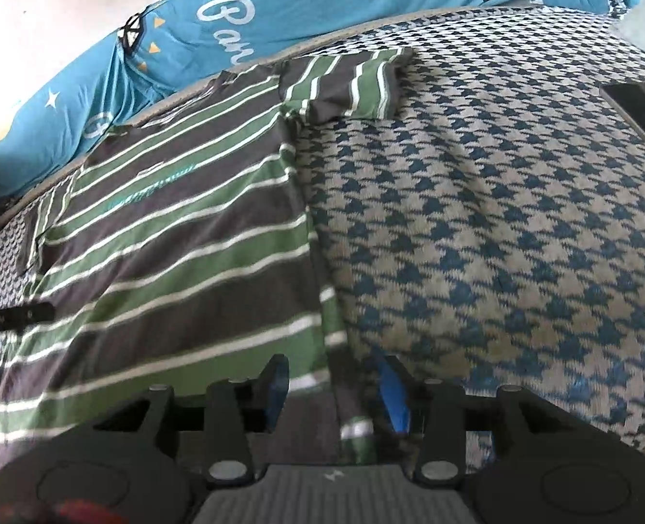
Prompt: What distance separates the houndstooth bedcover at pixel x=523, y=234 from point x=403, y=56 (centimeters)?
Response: ~27 centimeters

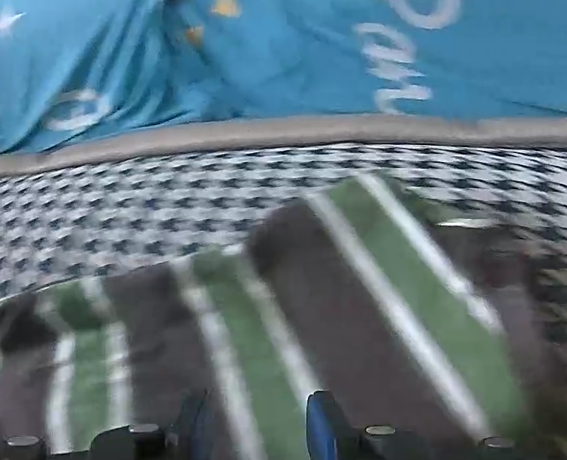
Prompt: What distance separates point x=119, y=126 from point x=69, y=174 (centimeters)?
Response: ~6 centimeters

